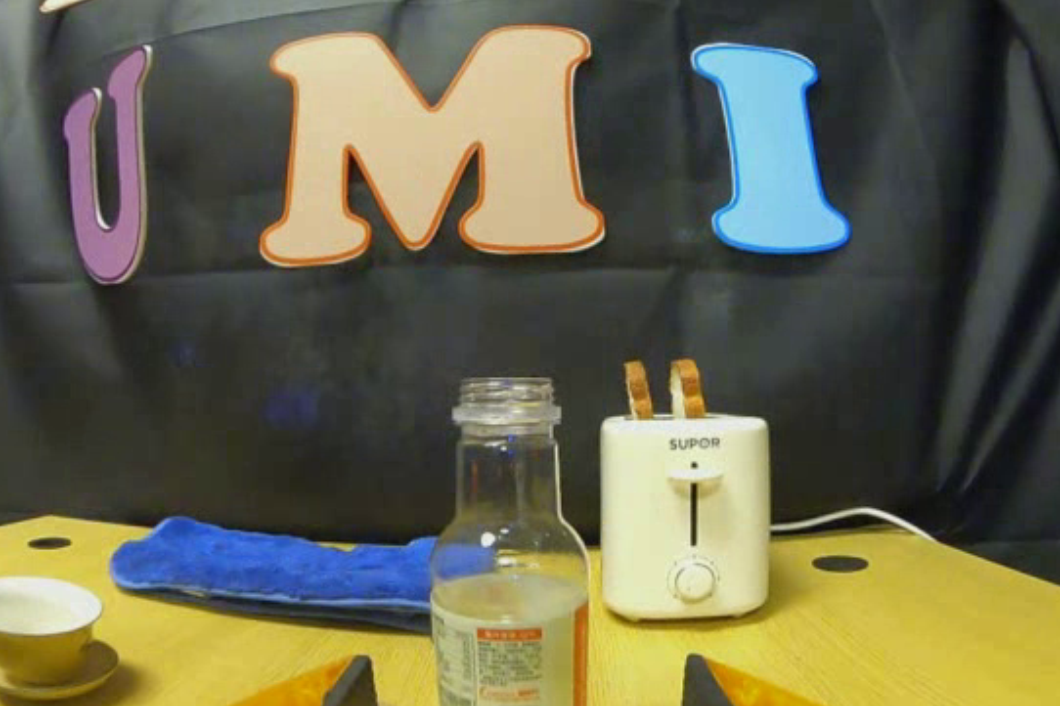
Compared with the white toaster near (683, 464), is the towel near (274, 575) on the right or the left in the picture? Left.
Does the white toaster near (683, 464) measure narrower than 3.2 inches? Nope.
With the teacup near (32, 615) as reference, answer right or left: where is the white toaster near (683, 464) in the image? Right.
In the image, should the towel near (274, 575) move up or down to reach the white toaster near (683, 464)? Up.
camera-relative depth of the towel near (274, 575) versus the teacup near (32, 615): farther or closer? Farther.
Seen from the camera, does the teacup near (32, 615) have to move closer or farther to get over to the white toaster near (683, 464)? Farther.
For the white toaster near (683, 464) to reach the teacup near (32, 615), which vertical direction in the image does it need to move? Down.
